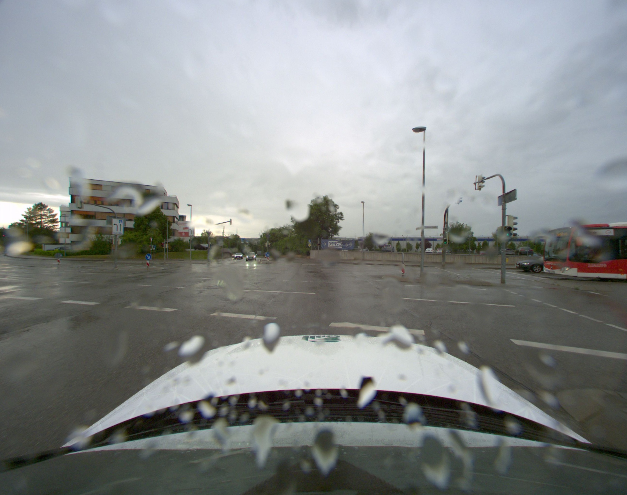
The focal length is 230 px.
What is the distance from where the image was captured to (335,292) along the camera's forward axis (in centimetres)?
839

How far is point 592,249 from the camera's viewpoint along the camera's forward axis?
1223 cm

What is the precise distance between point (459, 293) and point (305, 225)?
37849mm

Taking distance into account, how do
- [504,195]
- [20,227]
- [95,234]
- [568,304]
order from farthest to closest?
[20,227], [95,234], [504,195], [568,304]

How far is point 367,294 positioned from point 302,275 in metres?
6.48

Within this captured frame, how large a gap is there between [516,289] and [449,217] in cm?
1566

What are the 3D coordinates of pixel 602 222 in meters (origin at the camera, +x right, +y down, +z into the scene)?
(14.76, -1.22, 12.18)

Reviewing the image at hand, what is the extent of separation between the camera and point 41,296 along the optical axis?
8.65 m

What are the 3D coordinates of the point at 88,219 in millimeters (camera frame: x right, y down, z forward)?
(-48928, -5534, 50069)

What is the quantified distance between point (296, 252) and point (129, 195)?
3988 cm

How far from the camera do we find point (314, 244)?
43.1 meters

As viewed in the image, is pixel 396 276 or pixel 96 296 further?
pixel 396 276

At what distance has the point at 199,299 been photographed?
7.67m

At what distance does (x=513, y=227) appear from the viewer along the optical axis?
450 inches

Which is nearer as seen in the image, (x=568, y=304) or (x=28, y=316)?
(x=28, y=316)

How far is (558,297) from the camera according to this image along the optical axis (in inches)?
308

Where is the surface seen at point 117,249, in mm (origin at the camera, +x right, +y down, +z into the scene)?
(-44726, 713, 52474)

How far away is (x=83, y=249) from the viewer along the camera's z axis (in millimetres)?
49723

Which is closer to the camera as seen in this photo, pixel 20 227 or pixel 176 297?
pixel 176 297

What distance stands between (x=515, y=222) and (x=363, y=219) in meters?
21.2

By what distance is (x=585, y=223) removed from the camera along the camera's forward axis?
12.3 metres

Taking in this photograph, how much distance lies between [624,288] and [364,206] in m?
24.7

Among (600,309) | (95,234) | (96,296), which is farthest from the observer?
(95,234)
